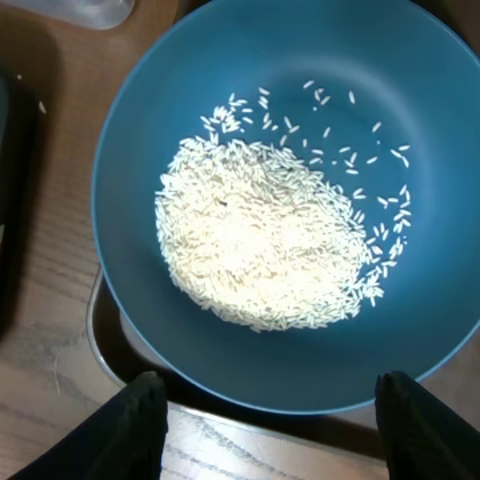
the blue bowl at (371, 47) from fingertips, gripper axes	5 cm right; 6 cm up; 17 cm forward
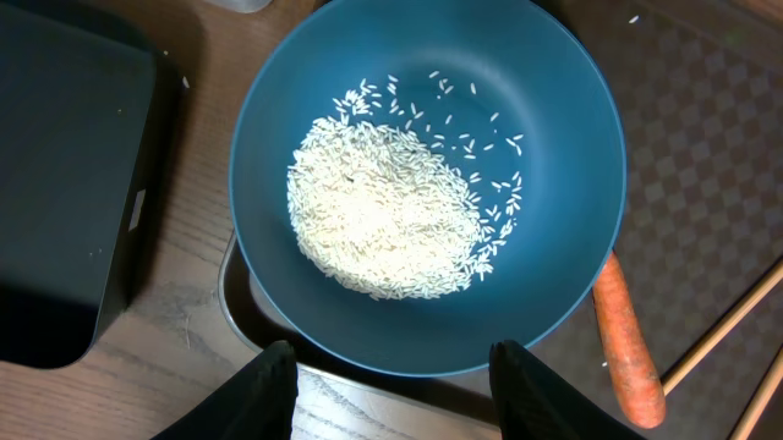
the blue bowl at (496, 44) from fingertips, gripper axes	6 cm right; 6 cm up; 16 cm forward
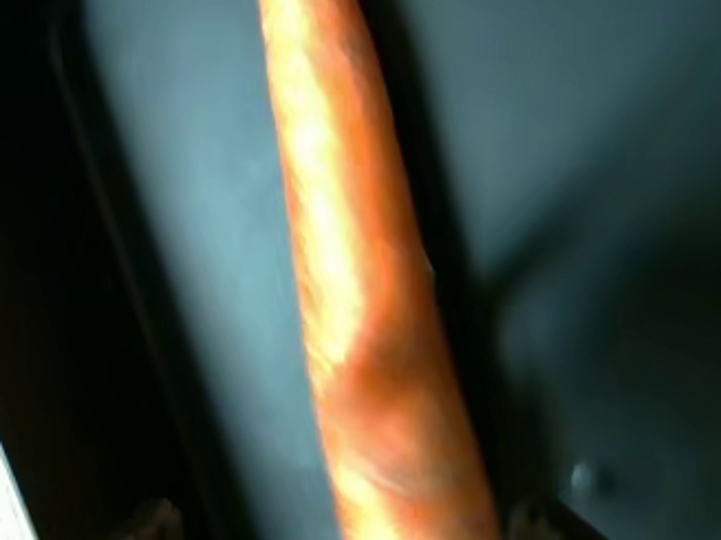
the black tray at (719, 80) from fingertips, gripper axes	6 cm right; 5 cm up; 5 cm forward
